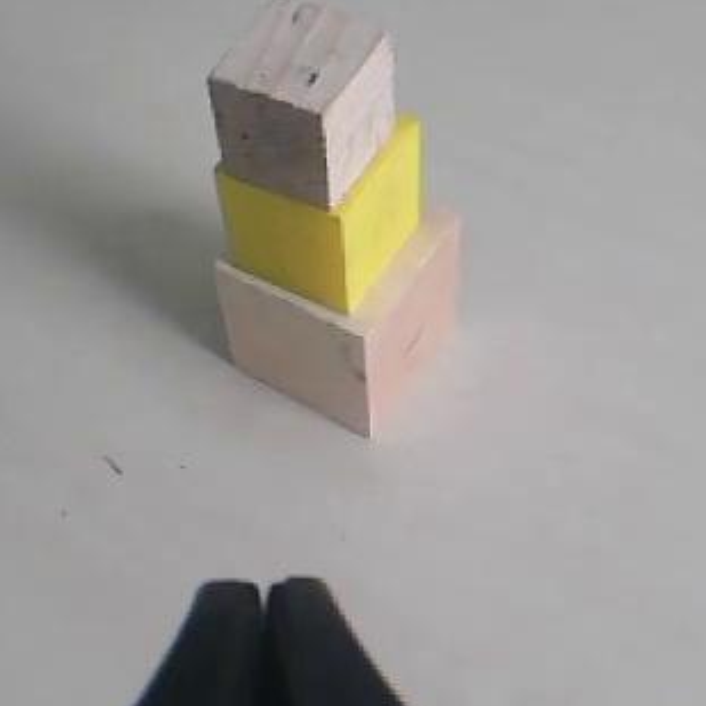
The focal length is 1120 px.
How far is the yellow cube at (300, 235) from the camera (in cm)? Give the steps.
Real size ≈ 8.5 cm
Opposite edges: (228, 256), (422, 202)
Apparent size = sqrt((422 - 228)^2 + (256 - 202)^2) = 201 px
Distance from the camera = focal length * real size / apparent size = 1120 * 8.5 / 201 = 47.4 cm
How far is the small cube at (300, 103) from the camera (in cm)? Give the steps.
Real size ≈ 6.9 cm
Opposite edges: (272, 191), (332, 9)
Apparent size = sqrt((332 - 272)^2 + (191 - 9)^2) = 192 px
Distance from the camera = focal length * real size / apparent size = 1120 * 6.9 / 192 = 40.2 cm
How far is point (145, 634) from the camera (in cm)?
47.9
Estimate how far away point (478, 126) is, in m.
0.632
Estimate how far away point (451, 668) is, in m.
0.454
